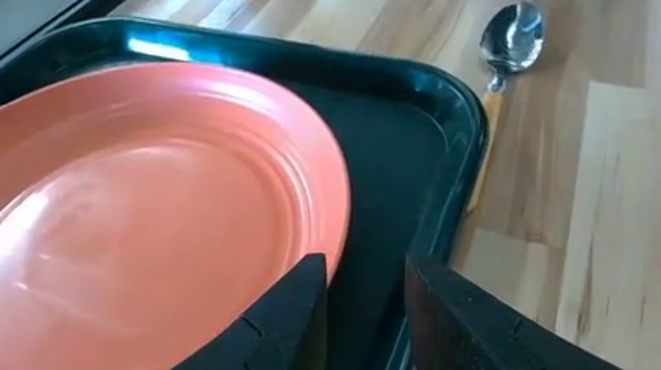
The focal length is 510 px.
Operator: If the gripper and the spoon at [511, 44] were listed in the camera's left-to-right order, would the spoon at [511, 44] come first?
Robot: no
Operator: For a loop over y counting up from 0 in top-left-origin pixel coordinates, which is reached first, the wooden handle at [497, 105] or the spoon at [511, 44]?
Robot: the spoon
